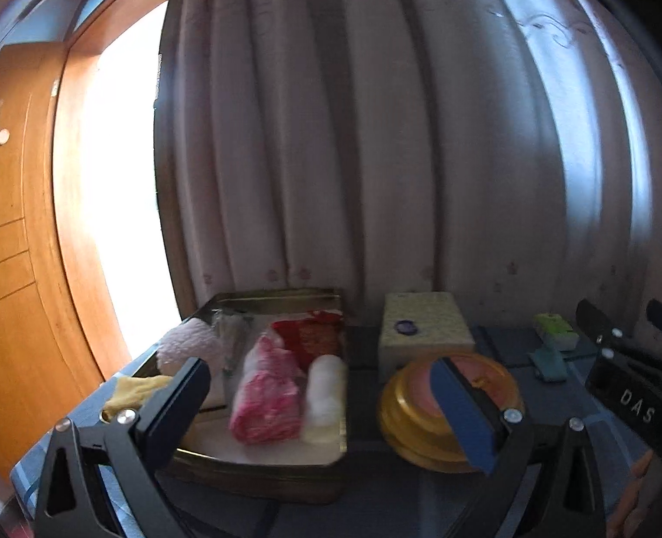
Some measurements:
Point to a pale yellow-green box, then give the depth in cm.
[423, 328], 24cm
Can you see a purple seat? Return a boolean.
false
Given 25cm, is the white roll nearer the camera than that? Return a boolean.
true
